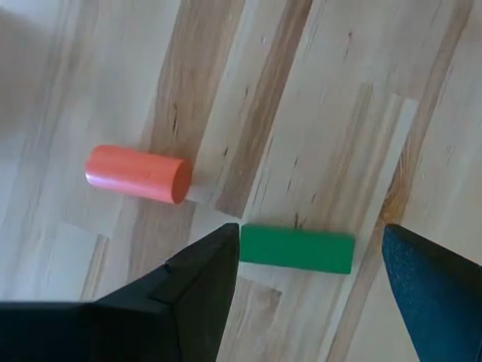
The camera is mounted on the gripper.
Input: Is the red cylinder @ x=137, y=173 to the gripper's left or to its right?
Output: Left
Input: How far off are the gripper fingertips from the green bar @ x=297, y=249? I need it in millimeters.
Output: 106 millimeters
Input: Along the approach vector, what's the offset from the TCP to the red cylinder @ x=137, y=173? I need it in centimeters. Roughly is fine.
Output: 10 centimeters
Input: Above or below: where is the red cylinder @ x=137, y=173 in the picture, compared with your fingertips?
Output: Above
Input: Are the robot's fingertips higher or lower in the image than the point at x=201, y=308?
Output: Higher
